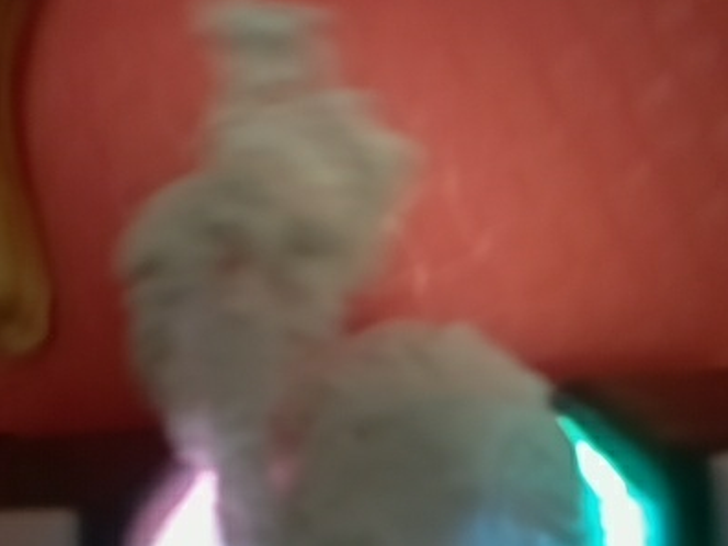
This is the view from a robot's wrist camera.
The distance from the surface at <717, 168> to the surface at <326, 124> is 5 cm.
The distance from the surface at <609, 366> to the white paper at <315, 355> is 3 cm.
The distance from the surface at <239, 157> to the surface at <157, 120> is 1 cm.
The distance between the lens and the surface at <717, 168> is 7 cm.
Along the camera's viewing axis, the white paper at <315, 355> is 6 cm out.
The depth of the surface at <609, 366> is 7 cm.
